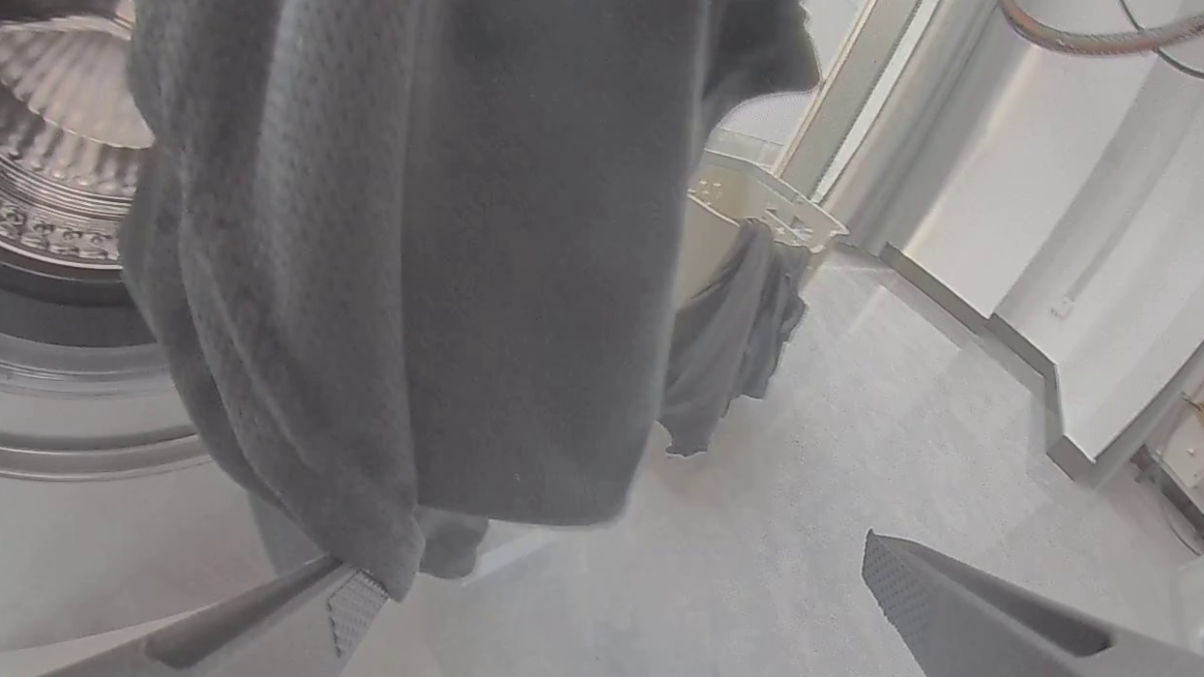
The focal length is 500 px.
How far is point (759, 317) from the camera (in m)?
0.70
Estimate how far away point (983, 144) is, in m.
1.88
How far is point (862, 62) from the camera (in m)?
1.66
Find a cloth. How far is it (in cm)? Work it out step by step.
Location: (733, 326)
Edge pixels: (672, 451), (776, 241)
Apparent span = sqrt((776 - 672)**2 + (451 - 241)**2) = 234 px
Physical span ~ 31.0 cm
Distance from the camera = focal length * physical span / apparent span = 500 * 31.0 / 234 = 66.2 cm
